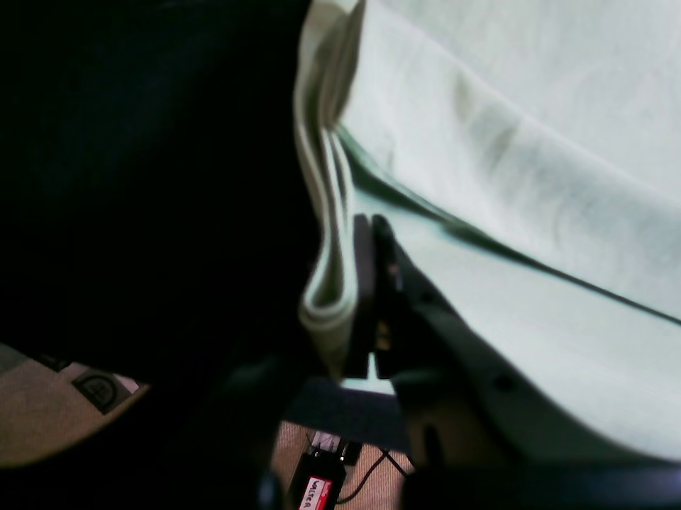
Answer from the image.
Range to the point at <191, 71>?
[a] 4.8 in
[b] 9.8 in
-> a
Checking: how far is the point at <94, 67> from my camera right now?
[a] 2.2 in
[b] 4.5 in
-> b
Give me the range from the camera to the point at <52, 39>.
[a] 6.3 in
[b] 4.4 in
[c] 9.1 in
[d] 13.0 in
-> b
Camera distance of the point at <132, 80>?
[a] 2.9 in
[b] 4.6 in
[c] 1.1 in
[d] 1.8 in
-> b
